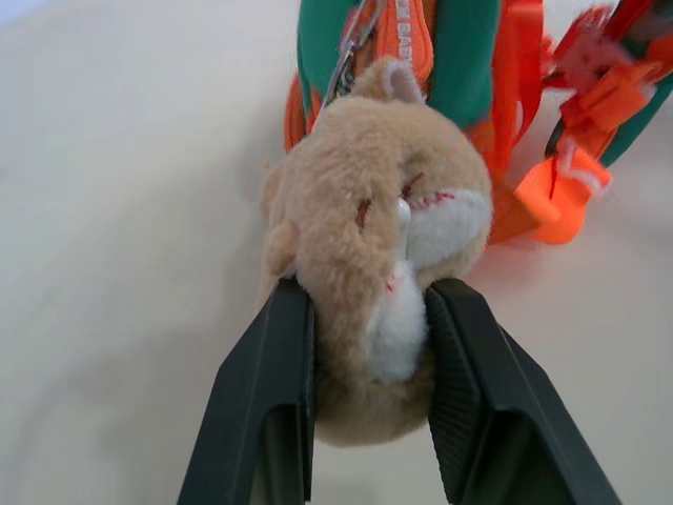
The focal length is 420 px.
Prompt: How far back from the lens is the beige plush cat charm @ (379,263)?
A) 1.5 inches
B) 2.9 inches
Response: B)

Prompt: From this vantage point, how far off is the surface at (425,311)?
A) 1.7 inches
B) 3.1 inches
Response: B)

Prompt: I'm checking: the surface at (405,199) further than 2.4 inches from the camera?
A) Yes
B) No
Response: A)

Prompt: Report the depth value at the surface at (324,339).
A) 8.7 inches
B) 5.0 inches
C) 2.9 inches
Response: C)

